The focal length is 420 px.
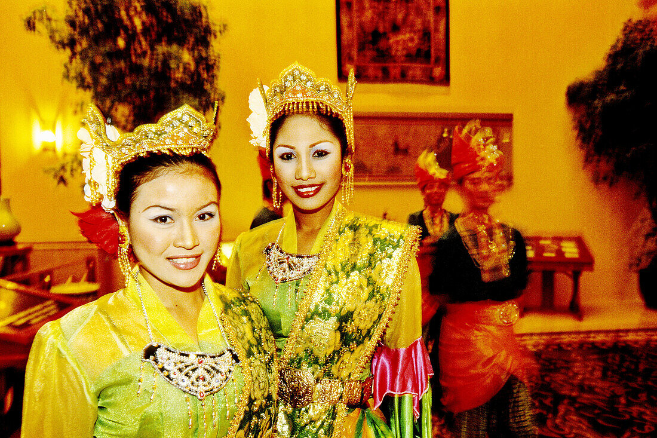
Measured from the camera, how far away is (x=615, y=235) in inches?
238

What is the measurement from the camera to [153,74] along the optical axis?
3865 mm

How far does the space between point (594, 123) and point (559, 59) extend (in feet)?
3.60

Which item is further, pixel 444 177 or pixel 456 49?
pixel 456 49

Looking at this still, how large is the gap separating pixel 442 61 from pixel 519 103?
4.00ft

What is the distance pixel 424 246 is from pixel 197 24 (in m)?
3.12

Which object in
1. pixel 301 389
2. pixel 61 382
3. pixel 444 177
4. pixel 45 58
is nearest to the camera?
pixel 61 382

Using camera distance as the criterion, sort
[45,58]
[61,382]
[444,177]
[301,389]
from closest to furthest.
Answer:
[61,382] < [301,389] < [444,177] < [45,58]

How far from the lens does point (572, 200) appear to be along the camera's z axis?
593cm

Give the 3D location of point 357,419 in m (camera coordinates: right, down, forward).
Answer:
(0.09, 0.64, 1.34)

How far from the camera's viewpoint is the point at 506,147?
18.6 feet

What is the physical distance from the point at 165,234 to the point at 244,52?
5.08 meters

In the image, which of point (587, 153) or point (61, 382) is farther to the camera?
point (587, 153)

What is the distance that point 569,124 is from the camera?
5.84 meters

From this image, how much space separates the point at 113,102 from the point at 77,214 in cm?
320

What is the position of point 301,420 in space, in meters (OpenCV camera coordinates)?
(-0.08, 0.60, 1.25)

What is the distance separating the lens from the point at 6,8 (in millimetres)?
5129

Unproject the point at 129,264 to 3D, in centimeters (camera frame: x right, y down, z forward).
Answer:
(-46, 10, 97)

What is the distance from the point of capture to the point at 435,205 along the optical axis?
347 centimetres

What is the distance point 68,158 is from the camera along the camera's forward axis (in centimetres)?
538

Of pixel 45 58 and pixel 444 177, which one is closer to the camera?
pixel 444 177

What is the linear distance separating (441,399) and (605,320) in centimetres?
422

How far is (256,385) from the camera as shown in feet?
3.31
